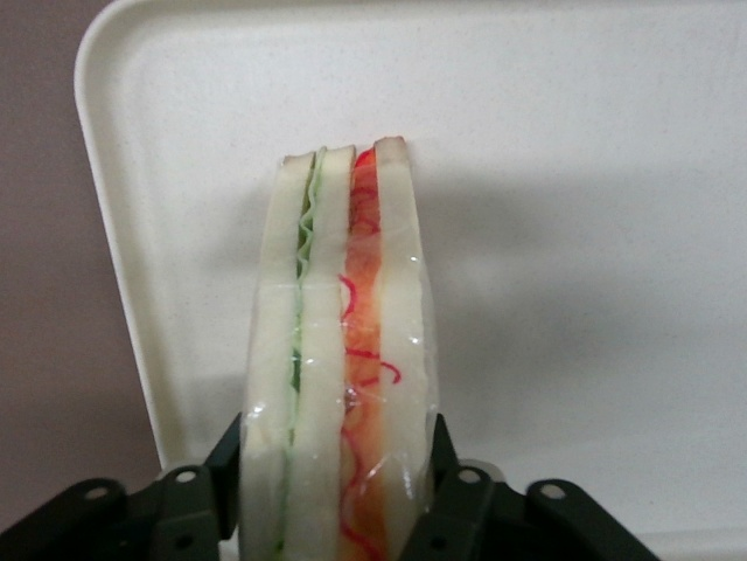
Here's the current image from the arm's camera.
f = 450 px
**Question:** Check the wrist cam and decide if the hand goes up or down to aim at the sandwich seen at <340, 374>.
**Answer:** up

